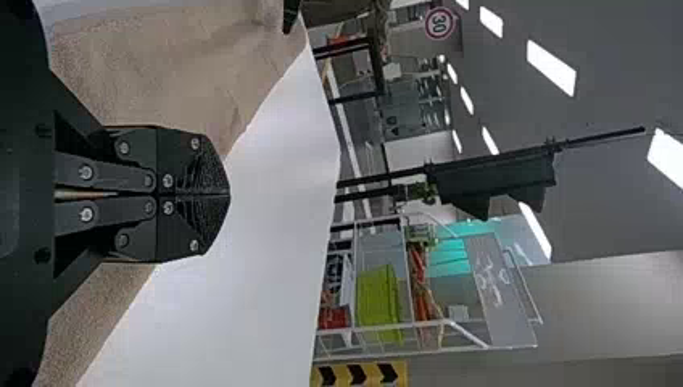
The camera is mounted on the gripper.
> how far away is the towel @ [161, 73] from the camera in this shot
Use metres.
0.32 metres
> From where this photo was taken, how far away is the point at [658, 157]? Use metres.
2.36 metres
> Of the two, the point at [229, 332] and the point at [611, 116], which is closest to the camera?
the point at [229, 332]
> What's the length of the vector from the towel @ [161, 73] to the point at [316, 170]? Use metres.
0.53 metres
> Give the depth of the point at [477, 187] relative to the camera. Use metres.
2.24 metres
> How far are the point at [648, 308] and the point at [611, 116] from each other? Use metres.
1.88 metres
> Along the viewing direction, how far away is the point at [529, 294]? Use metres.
2.02 metres
